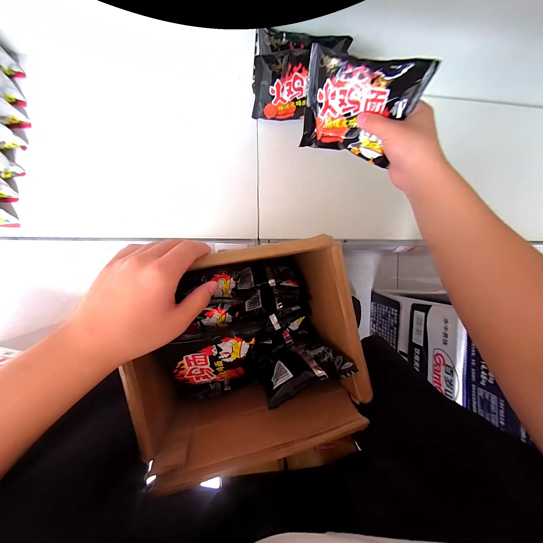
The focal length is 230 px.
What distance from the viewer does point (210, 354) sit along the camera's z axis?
30.5cm

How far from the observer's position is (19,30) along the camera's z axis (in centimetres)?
41.1

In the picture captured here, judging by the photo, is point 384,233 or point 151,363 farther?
point 384,233

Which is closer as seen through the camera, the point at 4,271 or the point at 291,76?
the point at 291,76

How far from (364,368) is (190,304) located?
242mm

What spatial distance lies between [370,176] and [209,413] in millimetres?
557

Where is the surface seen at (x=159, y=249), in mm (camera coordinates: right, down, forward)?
(-109, -21, 226)

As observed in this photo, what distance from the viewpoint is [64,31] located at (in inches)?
17.56

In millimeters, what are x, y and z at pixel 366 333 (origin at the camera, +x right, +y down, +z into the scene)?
(281, 184, 682)

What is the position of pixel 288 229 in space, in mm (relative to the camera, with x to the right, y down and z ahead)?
(47, -115, 635)

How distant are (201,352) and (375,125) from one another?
0.383 meters

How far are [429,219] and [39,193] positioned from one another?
2.304 feet

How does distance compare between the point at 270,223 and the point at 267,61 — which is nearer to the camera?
the point at 267,61

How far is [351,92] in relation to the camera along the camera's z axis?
1.043ft

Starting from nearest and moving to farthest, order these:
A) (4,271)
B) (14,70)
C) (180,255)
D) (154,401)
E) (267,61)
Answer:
(180,255) < (154,401) < (267,61) < (14,70) < (4,271)

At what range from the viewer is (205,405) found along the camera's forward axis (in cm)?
35.7

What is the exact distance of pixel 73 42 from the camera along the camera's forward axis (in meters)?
0.459

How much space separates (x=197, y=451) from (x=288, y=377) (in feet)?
0.462

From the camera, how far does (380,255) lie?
2.198ft

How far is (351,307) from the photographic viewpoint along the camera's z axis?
0.304 m

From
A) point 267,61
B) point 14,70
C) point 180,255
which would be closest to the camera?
point 180,255

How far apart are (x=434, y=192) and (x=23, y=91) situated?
0.723 m

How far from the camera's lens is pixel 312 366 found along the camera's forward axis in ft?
0.989
